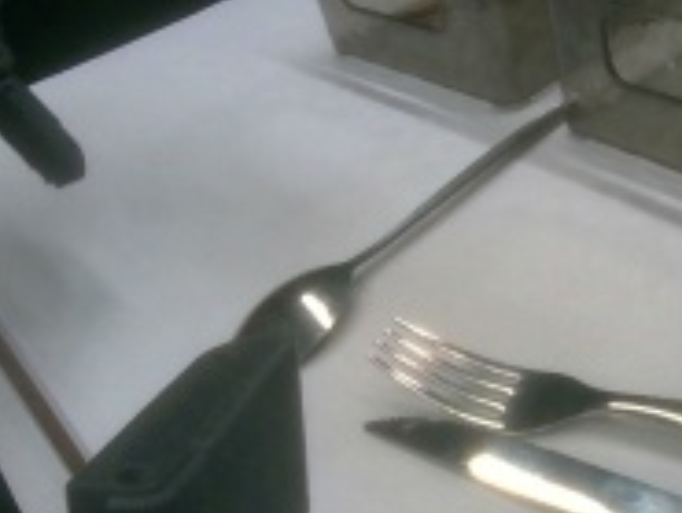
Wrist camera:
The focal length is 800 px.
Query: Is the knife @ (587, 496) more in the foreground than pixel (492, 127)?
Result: Yes
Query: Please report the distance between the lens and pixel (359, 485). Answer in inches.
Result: 8.7 in.
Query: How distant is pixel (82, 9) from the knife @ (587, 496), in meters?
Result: About 1.195 m.
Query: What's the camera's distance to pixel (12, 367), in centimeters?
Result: Roughly 31.7 cm.
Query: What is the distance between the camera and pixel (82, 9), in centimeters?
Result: It's about 123.8 cm away.
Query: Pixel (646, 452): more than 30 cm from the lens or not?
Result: No
